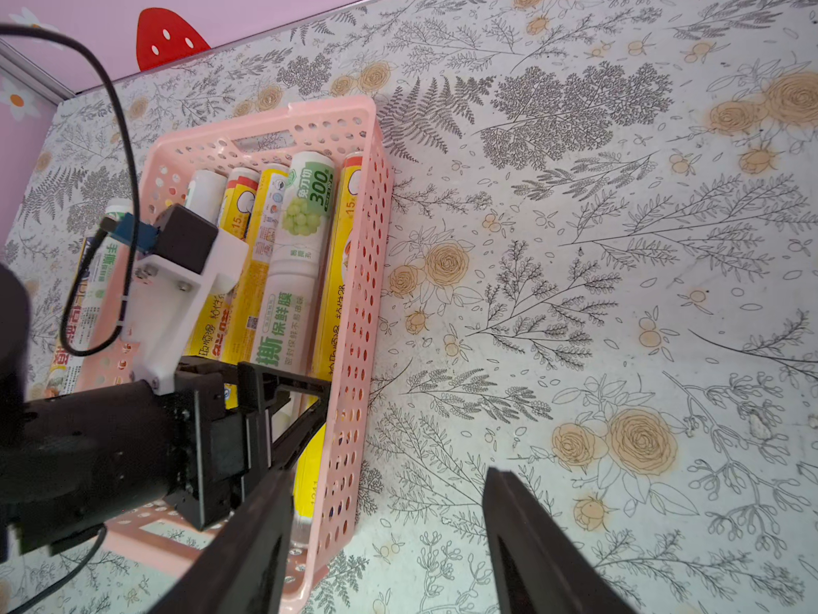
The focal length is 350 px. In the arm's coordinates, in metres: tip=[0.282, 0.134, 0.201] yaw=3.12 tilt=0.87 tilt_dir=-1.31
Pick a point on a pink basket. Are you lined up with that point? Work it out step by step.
Pink basket: at (333, 127)
Spot straight below the gripper: (464, 460)
Offset right in the image: about -0.090 m
Offset up in the image: about 0.258 m
Image right, in the arm's axes = (cos(yaw), sin(yaw)) = (cos(3.12), sin(3.12)) = (-1.000, 0.022)
Image up, in the arm's axes = (-sin(yaw), cos(yaw)) = (-0.022, -1.000)
Move = offset right * image right + offset up * image up = -0.090 * (-1.000, 0.022) + 0.258 * (-0.022, -1.000) = (0.084, -0.260) m
New position = tip + move = (0.282, 0.134) + (0.084, -0.260) = (0.366, -0.126) m
Distance to move = sqrt(0.084^2 + (-0.260)^2) = 0.273 m
Lined up (within 0.02 m)? 0.273 >= 0.02, so no
